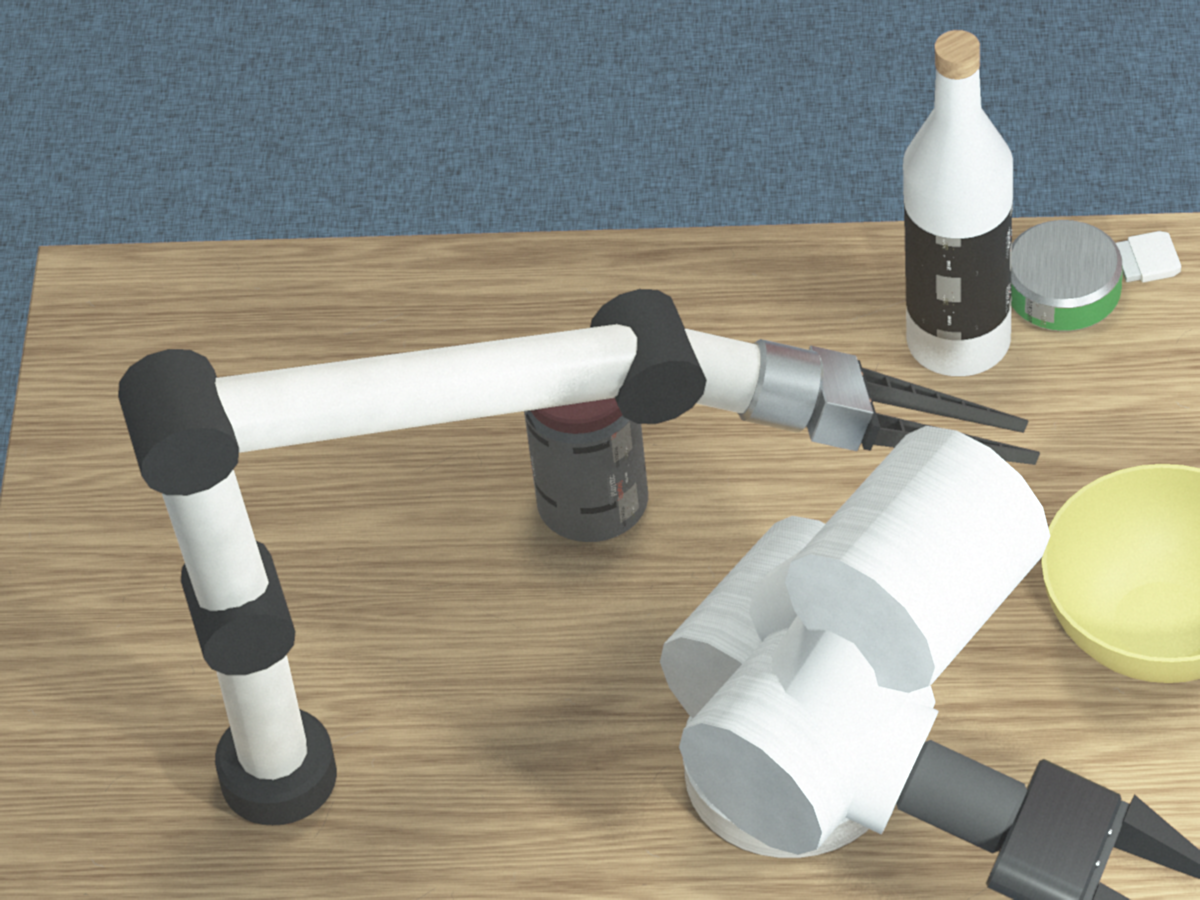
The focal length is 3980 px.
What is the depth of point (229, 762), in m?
2.675
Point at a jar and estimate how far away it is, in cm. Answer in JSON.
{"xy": [587, 469], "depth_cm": 274.3}
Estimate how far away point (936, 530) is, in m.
2.336
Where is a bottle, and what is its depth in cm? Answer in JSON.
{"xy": [958, 223], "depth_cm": 275.7}
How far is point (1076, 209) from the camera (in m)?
3.830
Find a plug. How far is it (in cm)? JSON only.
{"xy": [1149, 257], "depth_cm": 293.1}
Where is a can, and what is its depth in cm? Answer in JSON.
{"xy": [1065, 275], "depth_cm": 289.2}
